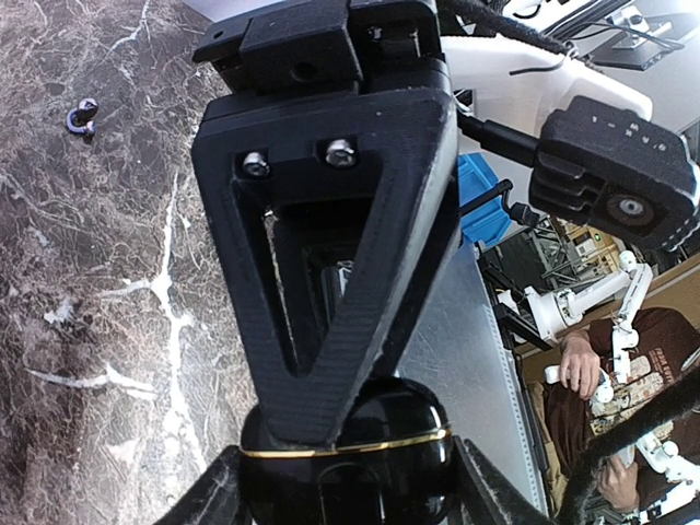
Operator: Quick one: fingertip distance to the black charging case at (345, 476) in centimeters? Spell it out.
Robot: two centimetres
